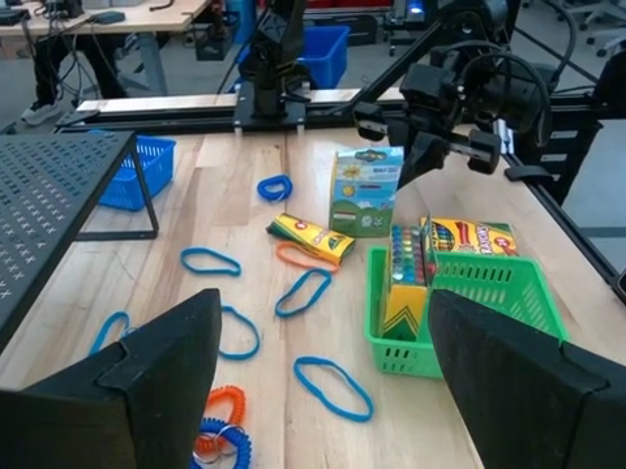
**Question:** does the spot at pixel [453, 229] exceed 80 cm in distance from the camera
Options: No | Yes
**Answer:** No

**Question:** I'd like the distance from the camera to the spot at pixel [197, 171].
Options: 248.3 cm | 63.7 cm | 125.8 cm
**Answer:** 63.7 cm

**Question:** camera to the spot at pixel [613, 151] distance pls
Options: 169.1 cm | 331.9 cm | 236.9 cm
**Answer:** 236.9 cm

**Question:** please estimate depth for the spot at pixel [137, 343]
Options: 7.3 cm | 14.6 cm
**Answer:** 7.3 cm

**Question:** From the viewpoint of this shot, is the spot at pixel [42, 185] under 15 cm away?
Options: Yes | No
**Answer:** No

